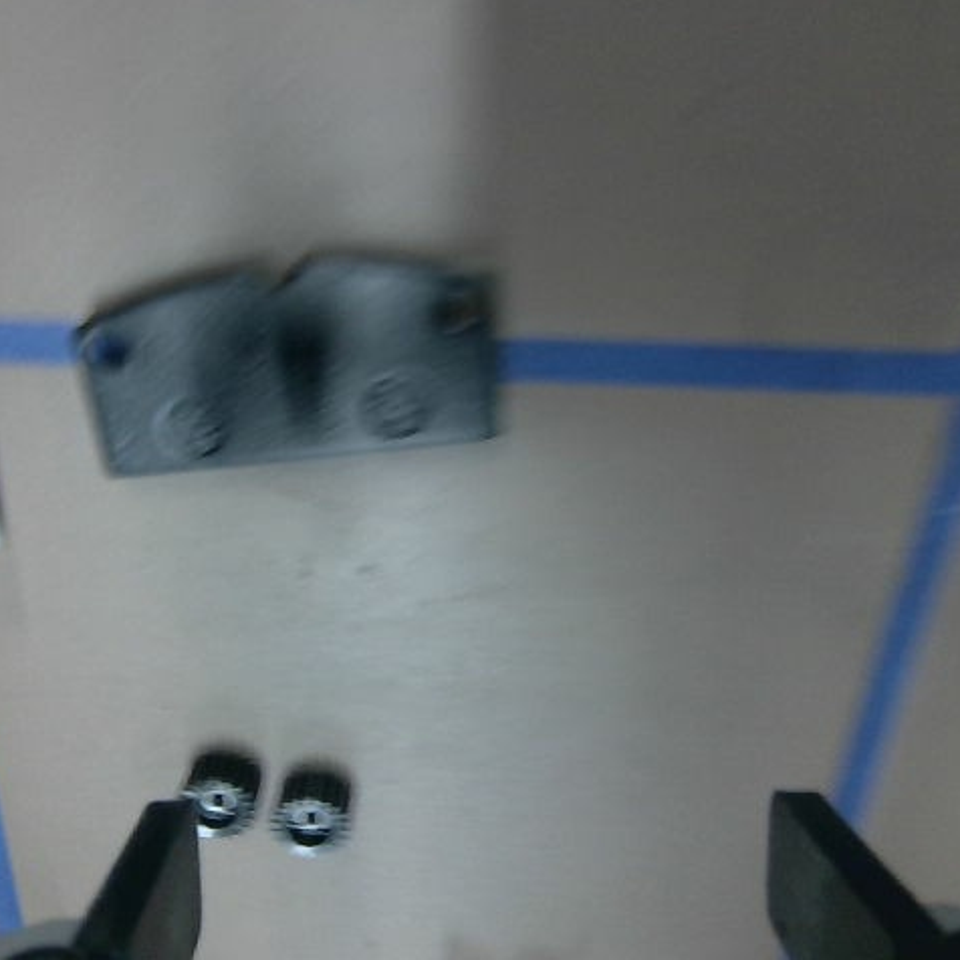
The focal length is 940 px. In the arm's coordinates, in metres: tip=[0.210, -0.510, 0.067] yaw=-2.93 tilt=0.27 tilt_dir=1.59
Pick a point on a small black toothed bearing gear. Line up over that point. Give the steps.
Small black toothed bearing gear: at (222, 787)
Going straight down, the gripper lands at: (472, 595)
Error right in the image ≈ -0.066 m
Error up in the image ≈ -0.056 m
Image right, in the arm's axes = (cos(yaw), sin(yaw)) = (cos(-2.93), sin(-2.93)) = (-0.978, -0.210)
Image up, in the arm's axes = (-sin(yaw), cos(yaw)) = (0.210, -0.978)
Move = error right × image right + error up × image up = -0.066 × (-0.978, -0.210) + (-0.056) × (0.210, -0.978) = (0.053, 0.069) m
New position = tip + move = (0.210, -0.510) + (0.053, 0.069) = (0.263, -0.441) m
Length of the move = √(0.053² + 0.069²) = 0.087 m
Lined up already (within 0.02 m)? 0.087 ≥ 0.02, so no
